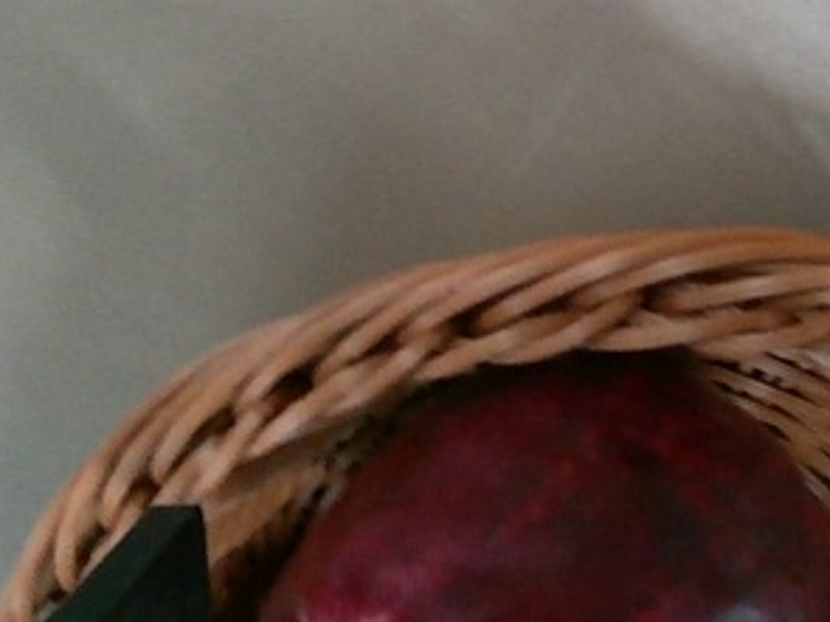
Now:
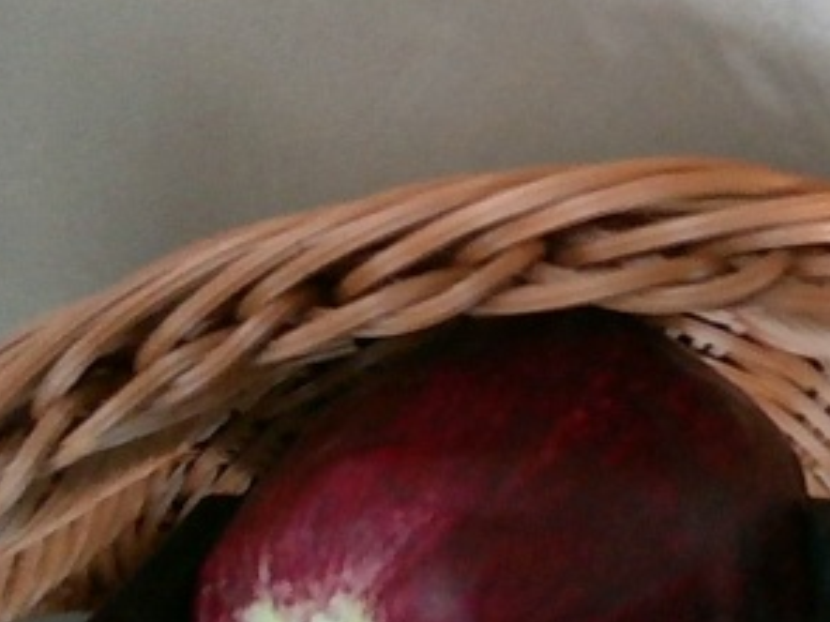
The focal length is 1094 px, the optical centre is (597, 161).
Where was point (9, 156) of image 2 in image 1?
[191, 199]
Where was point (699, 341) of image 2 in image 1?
[769, 374]
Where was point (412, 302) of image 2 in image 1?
[535, 340]
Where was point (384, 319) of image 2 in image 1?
[512, 353]
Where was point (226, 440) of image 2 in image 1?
[366, 445]
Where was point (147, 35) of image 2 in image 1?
[309, 101]
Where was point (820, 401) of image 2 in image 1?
out of view
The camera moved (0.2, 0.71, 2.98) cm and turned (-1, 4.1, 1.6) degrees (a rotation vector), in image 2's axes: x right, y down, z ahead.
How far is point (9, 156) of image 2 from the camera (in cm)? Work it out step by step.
In image 1: (191, 199)
Lens distortion: small
With the camera's turn undone = (191, 199) rotated by (1, -4.1, -1.6) degrees = (101, 194)
Shift in x = 101 - 9 = 92 px
Pixels from centre = 101 - 597 = -496 px
Depth = (focal length * move right - pixels from centre * move ahead) / shift = (1094 * 0.2 - (-496) * 2.98) / 92 = (218.8 - (-1478.08)) / 92 = 1696.88 / 92 = 18.4 cm
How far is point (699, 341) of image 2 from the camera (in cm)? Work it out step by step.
In image 1: (769, 374)
Lens distortion: small
With the camera's turn undone = (769, 374) rotated by (1, -4.1, -1.6) degrees = (695, 349)
Shift in y = 349 - 341 = 8 px, too small to triangulate
Depth ≈ 19.1 cm
